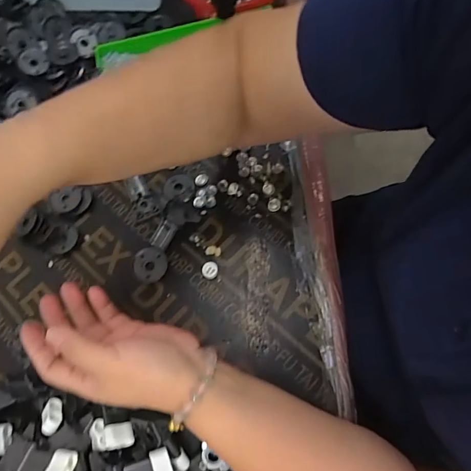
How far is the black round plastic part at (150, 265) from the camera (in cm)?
44.2
